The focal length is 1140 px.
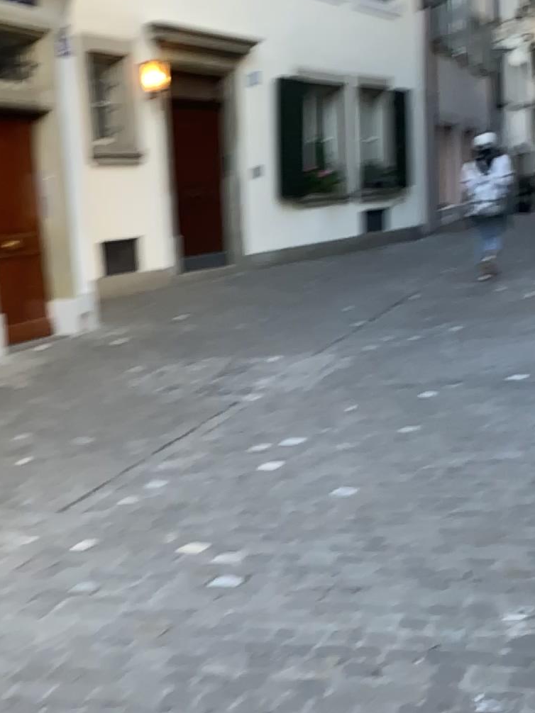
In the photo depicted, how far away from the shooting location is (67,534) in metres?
4.28

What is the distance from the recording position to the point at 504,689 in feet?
8.89

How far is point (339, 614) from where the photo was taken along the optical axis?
10.8 feet

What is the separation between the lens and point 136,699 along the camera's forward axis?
2.84 metres

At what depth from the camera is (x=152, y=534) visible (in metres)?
4.21

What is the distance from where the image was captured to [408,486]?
4.52 metres
